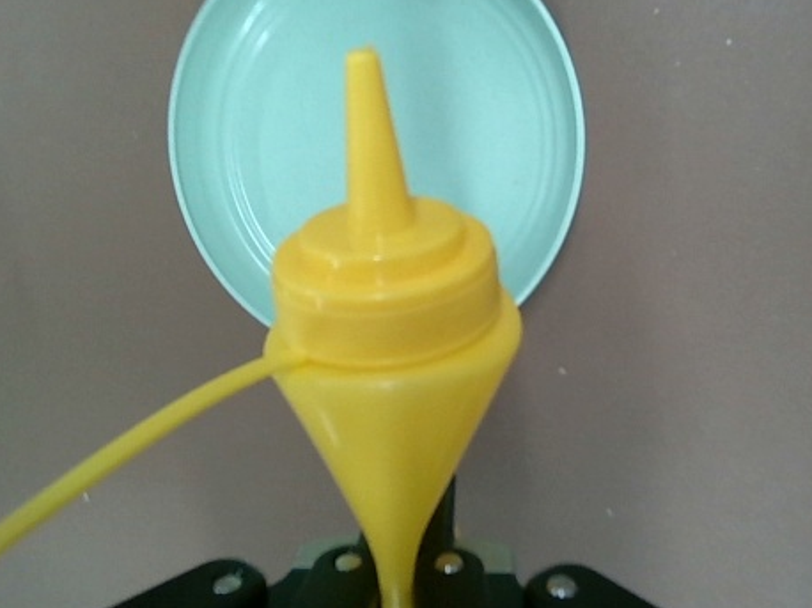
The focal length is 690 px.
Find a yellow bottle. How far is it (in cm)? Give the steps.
Position in the image: (396, 309)
Edge pixels: (289, 402), (518, 317)
Size in pixels = √((518 - 289)² + (402 - 317)²) = 244 px
Physical size ≈ 4.2 cm
Depth = focal length · physical size / size in pixels = 690 · 4.2 / 244 = 11.9 cm
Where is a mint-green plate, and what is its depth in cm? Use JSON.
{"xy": [486, 105], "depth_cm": 31.2}
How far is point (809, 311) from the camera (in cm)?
29.8
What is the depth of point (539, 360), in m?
0.332
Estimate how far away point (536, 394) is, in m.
0.335
